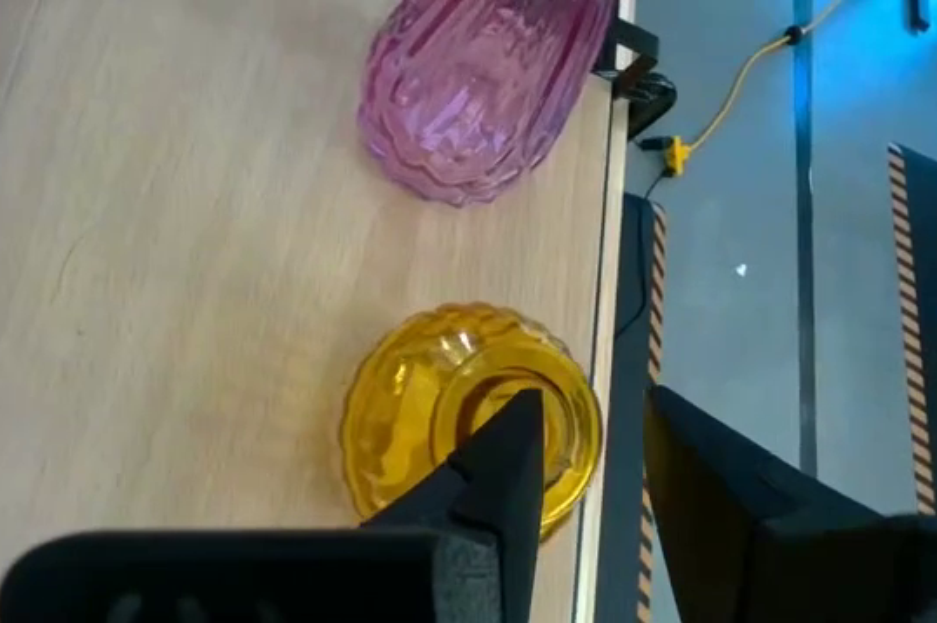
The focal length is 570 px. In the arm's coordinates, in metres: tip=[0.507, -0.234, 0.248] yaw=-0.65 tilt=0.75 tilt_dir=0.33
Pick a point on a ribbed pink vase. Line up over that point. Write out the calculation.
Ribbed pink vase: at (479, 61)
Going straight down, the gripper lands at: (438, 430)
Offset right in the image ≈ -0.012 m, after correcting for the viewing angle (in raw pixels, the point is right of the landing spot)
Offset up in the image ≈ 0.102 m
Image right, in the arm's axes = (cos(yaw), sin(yaw)) = (cos(-0.65), sin(-0.65)) = (0.796, -0.605)
Image up, in the arm's axes = (-sin(yaw), cos(yaw)) = (0.605, 0.796)
Move = offset right × image right + offset up × image up = -0.012 × (0.796, -0.605) + 0.102 × (0.605, 0.796) = (0.052, 0.088) m
Target = tip + move = (0.507, -0.234) + (0.052, 0.088) = (0.559, -0.146) m
Length of the move = √(0.052² + 0.088²) = 0.102 m
Lined up to begin with (within 0.02 m)? 0.102 ≥ 0.02, so no
